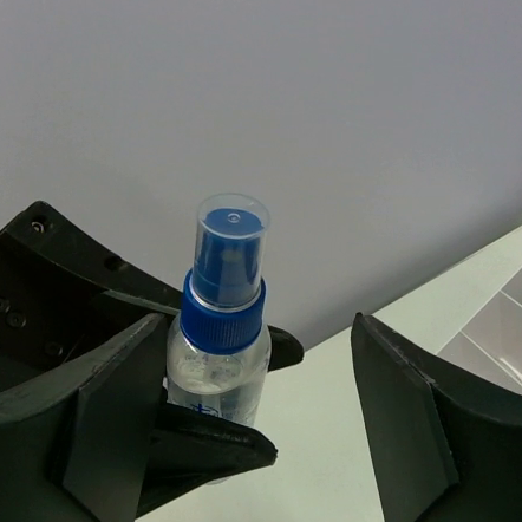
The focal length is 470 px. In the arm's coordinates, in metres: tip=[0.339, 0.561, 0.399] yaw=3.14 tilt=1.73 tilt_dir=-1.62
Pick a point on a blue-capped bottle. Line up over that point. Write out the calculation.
Blue-capped bottle: at (220, 343)
Spot straight below the gripper: (273, 358)
Gap right in the picture: about -0.003 m
Gap up in the picture: about -0.023 m, ignoring height (the point only appears above the landing spot because of the viewpoint)
Picture right, in the arm's axes = (cos(yaw), sin(yaw)) = (cos(3.14), sin(3.14)) = (-1.000, 0.002)
Picture up, in the arm's axes = (-sin(yaw), cos(yaw)) = (-0.002, -1.000)
Move = gap right * picture right + gap up * picture up = -0.003 * (-1.000, 0.002) + (-0.023) * (-0.002, -1.000) = (0.003, 0.023) m
Target = tip + move = (0.339, 0.561) + (0.003, 0.023) = (0.342, 0.584) m
Distance to move = sqrt(0.003^2 + 0.023^2) = 0.023 m
Lined up already (within 0.02 m)? 0.023 >= 0.02, so no
